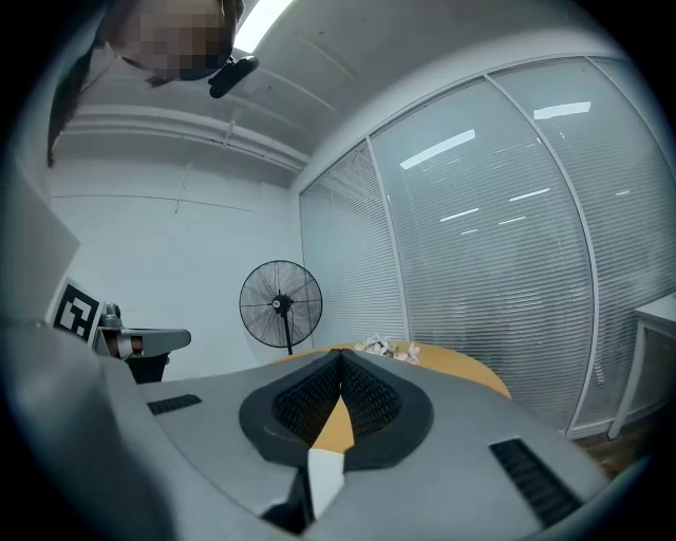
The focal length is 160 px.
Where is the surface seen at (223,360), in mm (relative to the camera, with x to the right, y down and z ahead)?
(-1108, 854, 1168)

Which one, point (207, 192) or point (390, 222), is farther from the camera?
point (207, 192)

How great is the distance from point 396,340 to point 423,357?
36.5 cm

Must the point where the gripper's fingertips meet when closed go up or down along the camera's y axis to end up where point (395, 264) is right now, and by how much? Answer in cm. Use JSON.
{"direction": "up", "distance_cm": 8.6}

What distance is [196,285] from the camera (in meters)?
1.17

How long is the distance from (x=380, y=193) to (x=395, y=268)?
0.56 m

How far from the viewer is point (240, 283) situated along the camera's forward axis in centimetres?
143.7

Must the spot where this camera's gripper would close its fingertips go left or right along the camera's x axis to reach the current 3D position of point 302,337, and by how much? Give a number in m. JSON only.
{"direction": "left", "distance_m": 0.347}

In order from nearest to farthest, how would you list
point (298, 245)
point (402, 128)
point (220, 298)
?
point (402, 128) → point (220, 298) → point (298, 245)

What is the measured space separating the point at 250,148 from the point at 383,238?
174.9 cm

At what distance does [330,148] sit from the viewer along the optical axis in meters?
1.51

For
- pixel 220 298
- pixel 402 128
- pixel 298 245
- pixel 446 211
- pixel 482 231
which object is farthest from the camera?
pixel 298 245

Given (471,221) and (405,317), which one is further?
(405,317)

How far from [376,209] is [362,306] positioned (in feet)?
2.42

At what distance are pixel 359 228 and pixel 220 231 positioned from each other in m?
1.41

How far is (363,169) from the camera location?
120.2 cm

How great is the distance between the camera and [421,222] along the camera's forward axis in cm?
89.8

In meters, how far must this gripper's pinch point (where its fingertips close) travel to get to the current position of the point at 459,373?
0.62

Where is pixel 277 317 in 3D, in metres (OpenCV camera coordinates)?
(-0.575, 0.426, 1.332)

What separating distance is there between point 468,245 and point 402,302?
50.9cm

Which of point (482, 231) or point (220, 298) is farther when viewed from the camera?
point (220, 298)

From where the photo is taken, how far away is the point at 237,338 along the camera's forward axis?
1.30 metres

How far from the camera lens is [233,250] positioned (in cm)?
145.5

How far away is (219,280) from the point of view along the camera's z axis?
1.31m

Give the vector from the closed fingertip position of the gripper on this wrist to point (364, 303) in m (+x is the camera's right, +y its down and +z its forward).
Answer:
(0.182, 0.205, 1.075)

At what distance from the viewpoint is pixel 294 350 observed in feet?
5.09

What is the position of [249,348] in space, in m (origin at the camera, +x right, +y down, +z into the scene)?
(-0.906, 0.773, 1.351)
